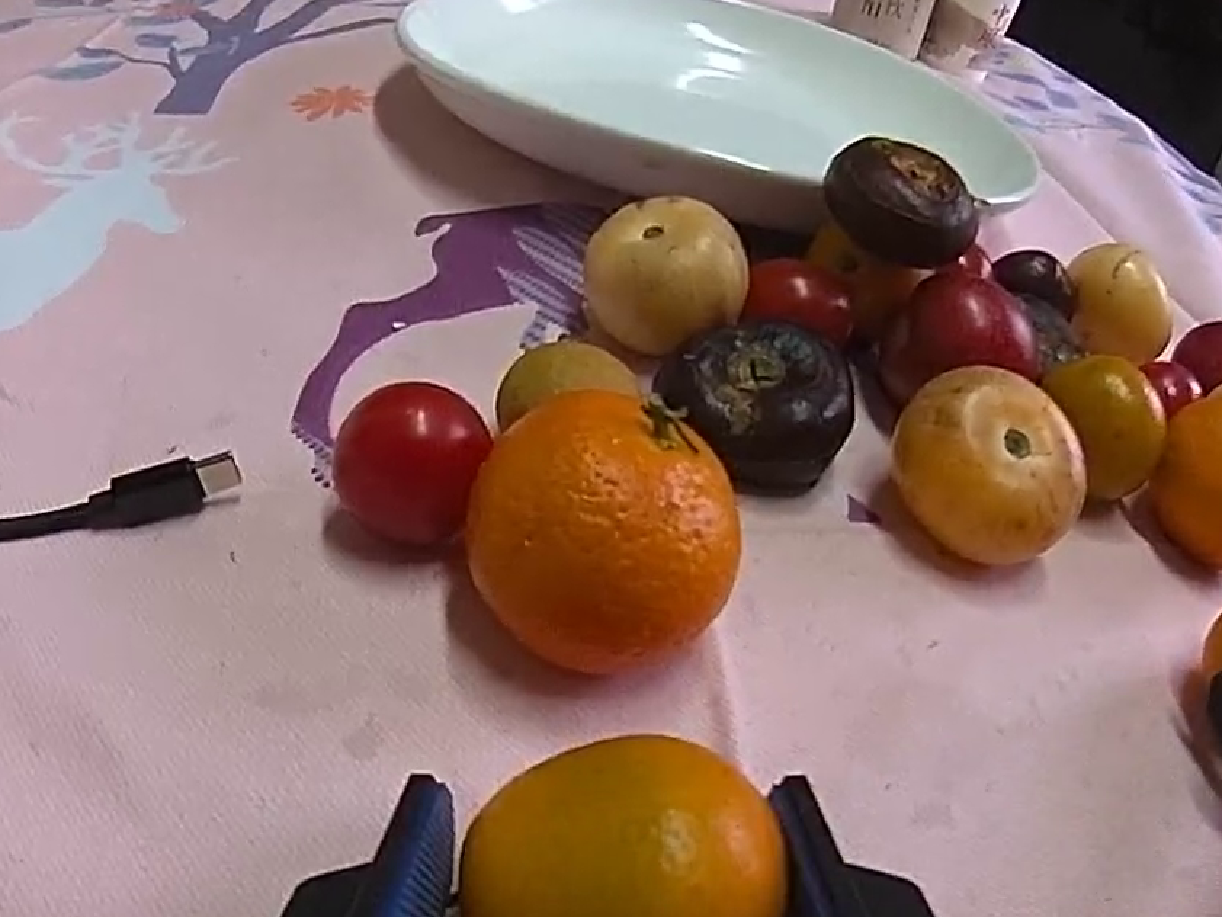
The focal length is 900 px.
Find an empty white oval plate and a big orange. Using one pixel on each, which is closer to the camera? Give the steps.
Empty white oval plate: at (561, 77), depth ≈ 33.0 cm
Big orange: at (605, 535), depth ≈ 12.8 cm
Depths: 12.8 < 33.0
Answer: big orange
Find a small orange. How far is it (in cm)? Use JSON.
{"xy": [619, 891], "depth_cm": 9.5}
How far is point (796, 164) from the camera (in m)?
0.305
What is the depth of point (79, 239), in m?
0.212
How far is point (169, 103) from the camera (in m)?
0.287
